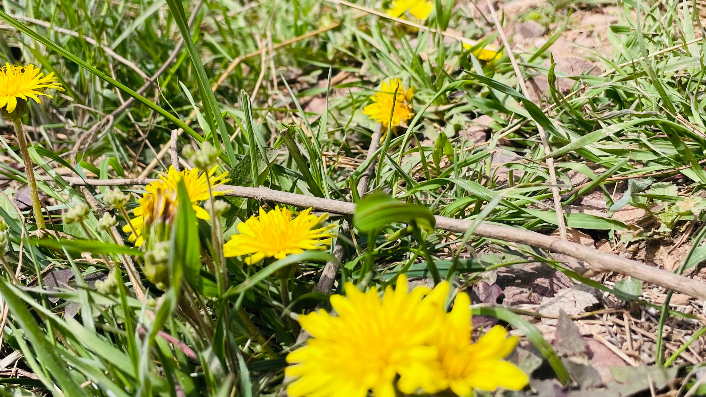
Operator: Jaw opening for the dandelion stem at <28, 169> (inches)? Leave out the unit.
Robot: 0.1
Operator: From where this photo was taken, how far away is the wooden stick at <554, 245> (inches)? Leave out the unit.
Robot: 9.7
Operator: Estimate depth: the dandelion stem at <28, 169>. (Unit: inches) Leave out the unit.
Robot: 11.1
Operator: Work out how far the yellow dandelion flower at <366, 350> is from the camera's viewpoint. (Unit: inches) Leave out the unit.
Robot: 7.5
